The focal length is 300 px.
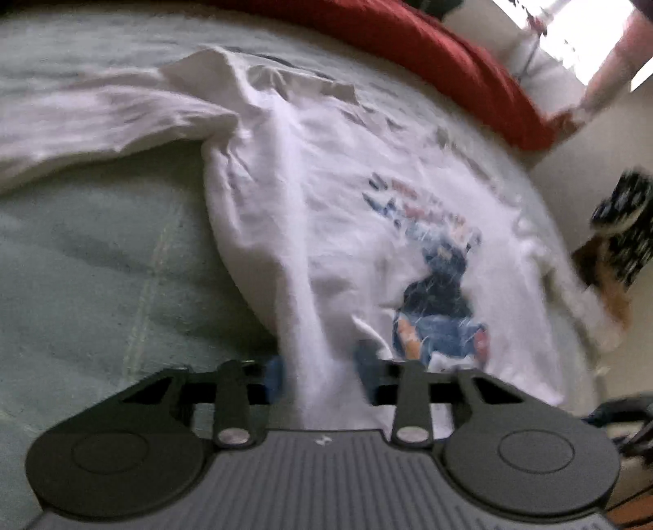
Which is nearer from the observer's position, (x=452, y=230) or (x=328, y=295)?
(x=328, y=295)

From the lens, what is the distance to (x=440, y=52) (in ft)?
1.486

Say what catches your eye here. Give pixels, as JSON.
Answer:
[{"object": "shirt", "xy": [310, 253]}]

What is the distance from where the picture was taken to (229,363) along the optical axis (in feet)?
0.305

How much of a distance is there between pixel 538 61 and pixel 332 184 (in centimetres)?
245.4

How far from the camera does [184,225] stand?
16.0cm

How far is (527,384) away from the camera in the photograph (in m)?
0.239

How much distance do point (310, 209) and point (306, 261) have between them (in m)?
0.051

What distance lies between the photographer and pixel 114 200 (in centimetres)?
14.4

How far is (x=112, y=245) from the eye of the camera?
135 millimetres

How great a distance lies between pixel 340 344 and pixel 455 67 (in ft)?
2.057

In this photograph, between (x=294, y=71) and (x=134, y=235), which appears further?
(x=294, y=71)

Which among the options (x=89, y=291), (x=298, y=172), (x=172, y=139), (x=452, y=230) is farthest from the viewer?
(x=452, y=230)

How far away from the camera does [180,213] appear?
0.530 feet

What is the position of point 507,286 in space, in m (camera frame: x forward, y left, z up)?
(0.286, -0.198, -0.014)

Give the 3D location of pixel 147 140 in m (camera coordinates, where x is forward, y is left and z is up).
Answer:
(0.156, 0.111, 0.085)

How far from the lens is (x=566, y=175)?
4.135 feet

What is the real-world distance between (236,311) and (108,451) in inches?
4.35
